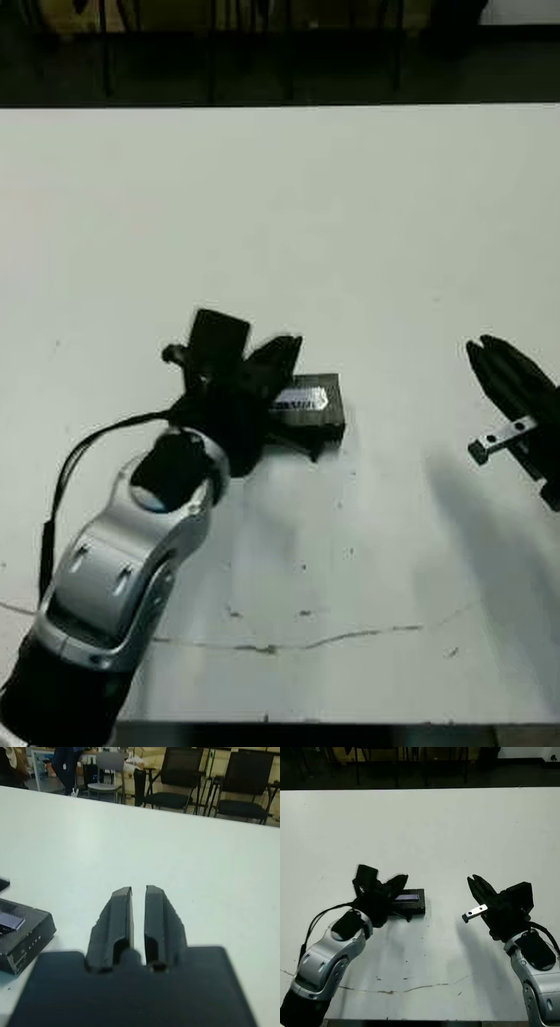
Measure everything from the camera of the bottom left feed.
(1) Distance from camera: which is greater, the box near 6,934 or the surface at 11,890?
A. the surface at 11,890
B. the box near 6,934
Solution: A
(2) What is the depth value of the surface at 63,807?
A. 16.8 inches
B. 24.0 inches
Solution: B
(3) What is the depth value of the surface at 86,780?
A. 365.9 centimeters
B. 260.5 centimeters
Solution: A
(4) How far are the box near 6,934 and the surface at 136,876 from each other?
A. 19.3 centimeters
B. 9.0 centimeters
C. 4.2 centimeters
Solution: A
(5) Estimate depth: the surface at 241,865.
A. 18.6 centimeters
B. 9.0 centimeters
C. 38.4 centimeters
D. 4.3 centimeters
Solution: C
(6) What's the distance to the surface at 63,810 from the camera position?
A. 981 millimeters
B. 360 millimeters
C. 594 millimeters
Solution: C
